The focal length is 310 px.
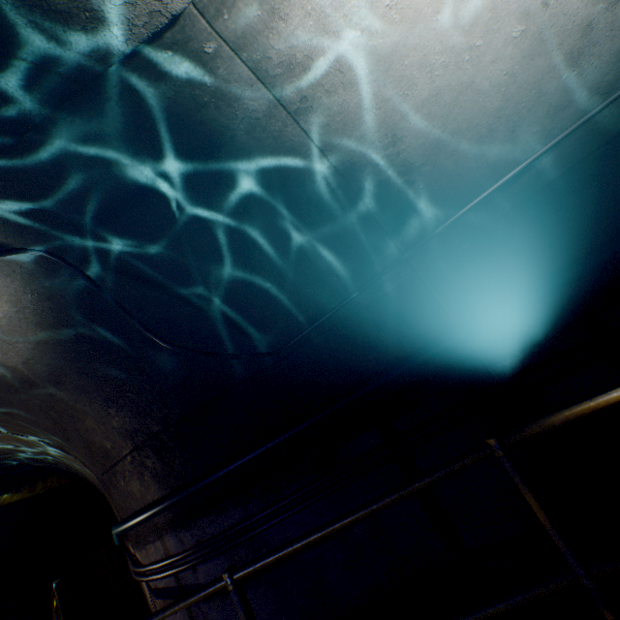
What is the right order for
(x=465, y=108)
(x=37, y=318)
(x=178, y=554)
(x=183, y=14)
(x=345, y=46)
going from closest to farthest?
(x=183, y=14)
(x=345, y=46)
(x=465, y=108)
(x=37, y=318)
(x=178, y=554)

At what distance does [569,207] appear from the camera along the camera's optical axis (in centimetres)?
222

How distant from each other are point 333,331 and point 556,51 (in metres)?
2.46

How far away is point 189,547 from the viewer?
2.89 metres

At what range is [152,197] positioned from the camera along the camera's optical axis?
2.31 m

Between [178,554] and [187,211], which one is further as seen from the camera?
[178,554]

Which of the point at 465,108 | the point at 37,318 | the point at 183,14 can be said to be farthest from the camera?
the point at 37,318

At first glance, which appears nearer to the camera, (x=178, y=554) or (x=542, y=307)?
(x=542, y=307)

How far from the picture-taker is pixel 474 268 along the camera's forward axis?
8.25ft

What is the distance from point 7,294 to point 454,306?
3.59m

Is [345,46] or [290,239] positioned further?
[290,239]

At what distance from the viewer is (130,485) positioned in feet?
11.0

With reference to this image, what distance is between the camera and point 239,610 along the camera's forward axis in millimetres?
1465

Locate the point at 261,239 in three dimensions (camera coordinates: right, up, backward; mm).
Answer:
(-418, 600, -2646)

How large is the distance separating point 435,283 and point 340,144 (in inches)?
53.5

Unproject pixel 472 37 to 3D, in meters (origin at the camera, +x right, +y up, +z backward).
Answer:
(1.05, 1.76, -2.00)

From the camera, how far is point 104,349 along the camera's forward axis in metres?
2.86

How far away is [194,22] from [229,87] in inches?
13.6

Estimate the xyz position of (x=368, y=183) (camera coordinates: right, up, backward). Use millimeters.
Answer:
(474, 1023, -2508)

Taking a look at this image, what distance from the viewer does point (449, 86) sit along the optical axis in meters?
2.14

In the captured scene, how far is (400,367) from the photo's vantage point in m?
2.60

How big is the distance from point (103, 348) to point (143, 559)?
2.43 meters

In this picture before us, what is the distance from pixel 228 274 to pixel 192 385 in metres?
1.12
